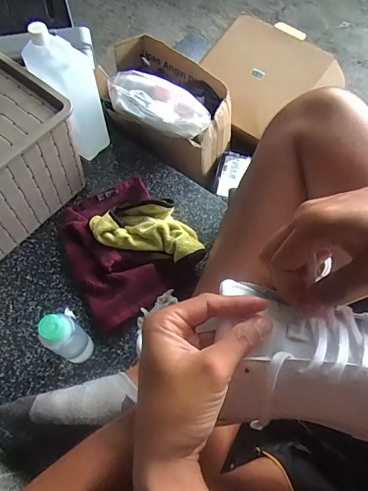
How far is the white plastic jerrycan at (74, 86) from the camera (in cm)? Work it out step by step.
Edge pixels: (31, 22), (107, 146)
Real size ≈ 24.5 cm
Apparent size = √((107 − 31)² + (146 − 22)²) = 145 px
Focal length ≈ 380 px
Depth = focal length × real size / apparent size = 380 × 24.5 / 145 = 64.2 cm
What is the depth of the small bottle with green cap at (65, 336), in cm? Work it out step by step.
Edge pixels: (47, 314), (83, 362)
Real size ≈ 7.9 cm
Apparent size = √((83 − 47)² + (362 − 314)²) = 60 px
Depth = focal length × real size / apparent size = 380 × 7.9 / 60 = 50.0 cm
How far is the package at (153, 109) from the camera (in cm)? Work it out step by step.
Edge pixels: (108, 80), (208, 126)
Real size ≈ 18.4 cm
Apparent size = √((208 − 108)² + (126 − 80)²) = 110 px
Depth = focal length × real size / apparent size = 380 × 18.4 / 110 = 63.6 cm
